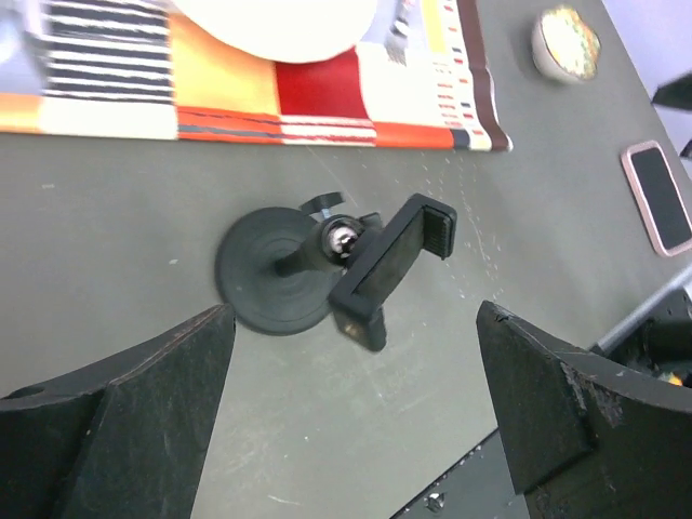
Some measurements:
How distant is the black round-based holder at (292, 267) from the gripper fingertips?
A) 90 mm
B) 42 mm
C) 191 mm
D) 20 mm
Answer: C
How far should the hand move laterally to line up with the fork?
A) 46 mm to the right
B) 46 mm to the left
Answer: A
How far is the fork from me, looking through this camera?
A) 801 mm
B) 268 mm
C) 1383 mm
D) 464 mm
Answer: D
